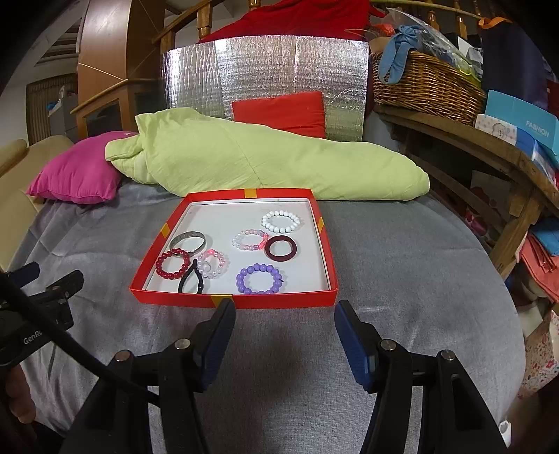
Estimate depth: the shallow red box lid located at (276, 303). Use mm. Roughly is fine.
238
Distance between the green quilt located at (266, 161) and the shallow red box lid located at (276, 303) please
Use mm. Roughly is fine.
326
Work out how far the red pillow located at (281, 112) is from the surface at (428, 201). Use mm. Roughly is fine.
698
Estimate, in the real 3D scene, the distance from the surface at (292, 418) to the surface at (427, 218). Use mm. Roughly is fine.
473
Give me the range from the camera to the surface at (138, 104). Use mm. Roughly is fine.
675
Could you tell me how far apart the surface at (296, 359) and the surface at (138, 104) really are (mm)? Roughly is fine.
1155
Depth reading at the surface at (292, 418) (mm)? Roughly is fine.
150
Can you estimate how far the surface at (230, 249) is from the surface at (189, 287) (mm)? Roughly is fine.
90
